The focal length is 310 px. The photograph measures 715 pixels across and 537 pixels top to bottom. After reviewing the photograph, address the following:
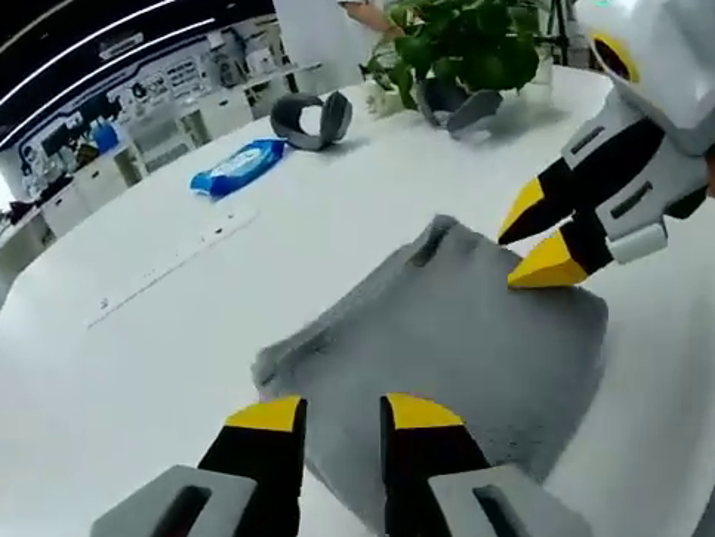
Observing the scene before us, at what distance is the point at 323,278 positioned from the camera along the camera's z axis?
289mm

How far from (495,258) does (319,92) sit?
135.30 inches

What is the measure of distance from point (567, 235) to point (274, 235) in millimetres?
307

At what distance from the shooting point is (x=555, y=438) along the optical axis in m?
0.132

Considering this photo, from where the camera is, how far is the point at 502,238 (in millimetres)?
196

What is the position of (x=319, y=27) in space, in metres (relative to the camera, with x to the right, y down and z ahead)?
(-0.384, -2.409, 2.444)

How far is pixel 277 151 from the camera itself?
1.809 feet

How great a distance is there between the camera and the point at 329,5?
2.188m

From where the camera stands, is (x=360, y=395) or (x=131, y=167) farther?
(x=131, y=167)

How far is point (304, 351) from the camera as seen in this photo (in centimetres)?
19.8

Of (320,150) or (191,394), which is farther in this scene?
(320,150)

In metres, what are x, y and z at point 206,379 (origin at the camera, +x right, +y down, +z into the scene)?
(-0.123, 0.092, 0.225)

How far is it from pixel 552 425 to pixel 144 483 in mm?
282

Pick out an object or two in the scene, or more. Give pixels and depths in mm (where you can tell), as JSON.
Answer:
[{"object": "folded grey terry towel", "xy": [462, 339]}, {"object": "round white bench", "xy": [114, 383], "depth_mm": 229}]

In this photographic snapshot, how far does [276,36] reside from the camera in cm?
454.0

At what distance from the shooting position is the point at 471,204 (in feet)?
1.091

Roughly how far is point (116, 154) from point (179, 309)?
2494mm

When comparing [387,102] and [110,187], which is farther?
[110,187]
